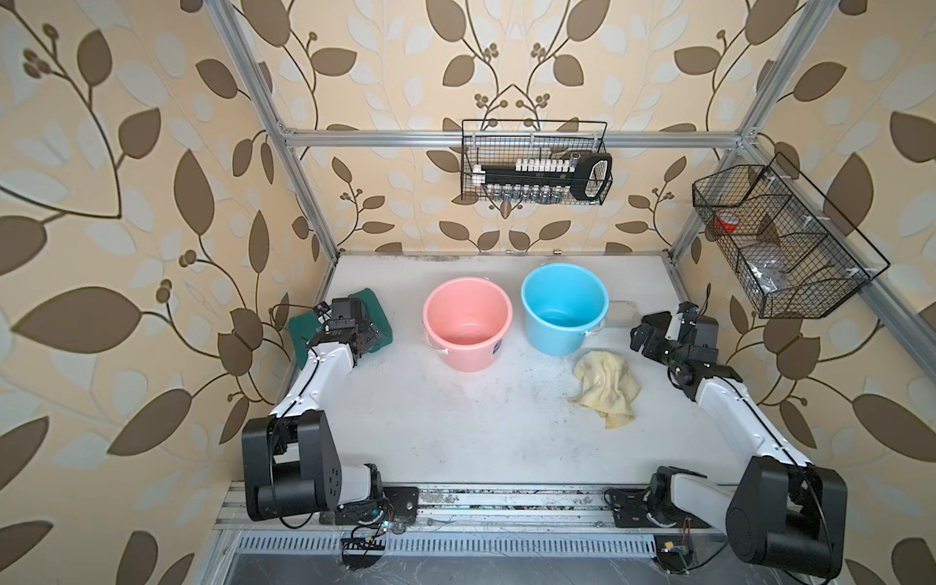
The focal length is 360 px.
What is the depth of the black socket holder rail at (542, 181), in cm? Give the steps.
Opposite edges: (541, 158), (544, 204)
Real span ≈ 11.5 cm
Span in pixels = sqrt((544 - 541)^2 + (204 - 158)^2) = 46 px
Depth = focal length * real span / span in pixels = 360 * 11.5 / 46 = 90.0 cm
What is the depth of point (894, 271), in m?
0.603
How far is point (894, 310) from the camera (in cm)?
57.2
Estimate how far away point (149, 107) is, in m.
0.598
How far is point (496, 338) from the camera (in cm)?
81.1
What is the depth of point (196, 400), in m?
0.684
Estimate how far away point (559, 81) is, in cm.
84.6
